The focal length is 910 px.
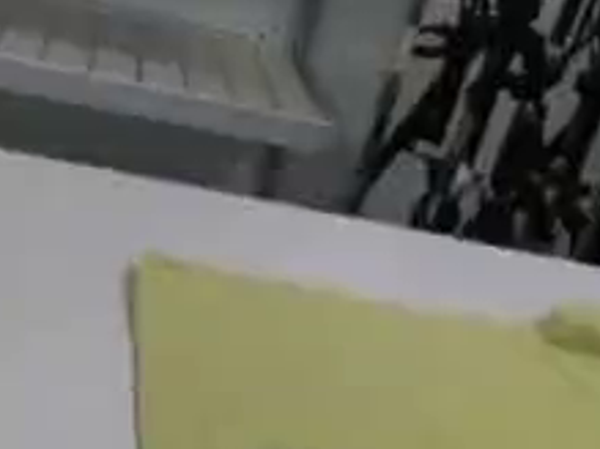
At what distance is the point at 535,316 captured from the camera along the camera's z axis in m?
0.61

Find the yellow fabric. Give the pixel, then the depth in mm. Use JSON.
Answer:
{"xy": [313, 390], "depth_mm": 438}

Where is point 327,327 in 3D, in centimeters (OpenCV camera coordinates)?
(1.5, 5.8, 50.5)

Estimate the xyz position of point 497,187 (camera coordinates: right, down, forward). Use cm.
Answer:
(26.1, -4.7, 123.1)

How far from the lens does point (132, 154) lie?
1425 millimetres

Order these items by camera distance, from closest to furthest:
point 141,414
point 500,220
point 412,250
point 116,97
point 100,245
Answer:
point 141,414 → point 100,245 → point 412,250 → point 116,97 → point 500,220

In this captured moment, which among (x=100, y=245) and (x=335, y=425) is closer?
(x=335, y=425)

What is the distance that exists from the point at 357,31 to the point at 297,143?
0.513 feet

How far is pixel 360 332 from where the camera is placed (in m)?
0.51

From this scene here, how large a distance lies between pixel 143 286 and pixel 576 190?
101.5 centimetres

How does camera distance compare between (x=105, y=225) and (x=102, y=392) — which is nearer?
(x=102, y=392)

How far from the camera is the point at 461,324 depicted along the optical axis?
560mm

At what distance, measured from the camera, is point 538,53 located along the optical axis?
120.9 centimetres

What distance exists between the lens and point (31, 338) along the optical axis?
41.4 cm

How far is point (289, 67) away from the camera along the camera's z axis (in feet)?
4.38

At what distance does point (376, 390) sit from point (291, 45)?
3.333ft

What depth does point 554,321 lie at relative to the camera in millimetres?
589

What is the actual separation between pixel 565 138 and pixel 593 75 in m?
0.11
